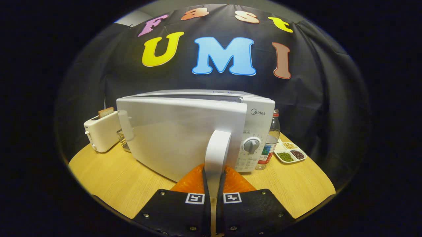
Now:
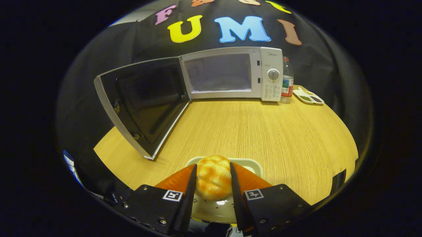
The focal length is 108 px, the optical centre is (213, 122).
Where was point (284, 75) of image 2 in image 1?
[267, 140]
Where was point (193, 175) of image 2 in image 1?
on the gripper
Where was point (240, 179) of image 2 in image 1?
on the gripper
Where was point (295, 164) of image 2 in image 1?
out of view
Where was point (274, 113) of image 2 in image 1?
hidden
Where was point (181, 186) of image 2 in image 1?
on the gripper
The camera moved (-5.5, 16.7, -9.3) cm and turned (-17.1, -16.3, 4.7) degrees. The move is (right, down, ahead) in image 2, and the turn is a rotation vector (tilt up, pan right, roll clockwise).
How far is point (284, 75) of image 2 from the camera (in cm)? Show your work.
Same point in image 1: (267, 140)
Lens distortion: too large to triangulate
Depth by eye ≈ 29.5 cm
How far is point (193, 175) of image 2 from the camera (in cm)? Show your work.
Same point in image 1: it moves with the camera, so can't triangulate
Depth by eye ≈ 10.6 cm
